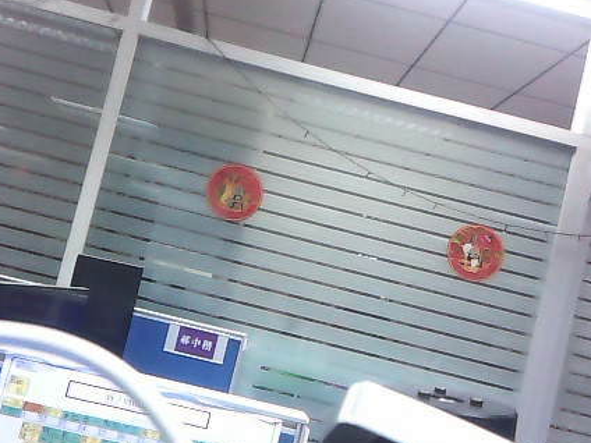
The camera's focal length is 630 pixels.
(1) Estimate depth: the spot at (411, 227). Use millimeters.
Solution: It's roughly 1634 mm from the lens.
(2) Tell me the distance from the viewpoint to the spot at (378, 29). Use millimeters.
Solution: I'd estimate 2379 mm.
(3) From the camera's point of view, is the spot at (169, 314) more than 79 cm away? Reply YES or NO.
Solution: YES
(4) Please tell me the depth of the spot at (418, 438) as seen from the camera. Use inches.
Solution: About 7 in.
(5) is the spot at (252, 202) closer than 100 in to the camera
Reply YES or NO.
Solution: YES
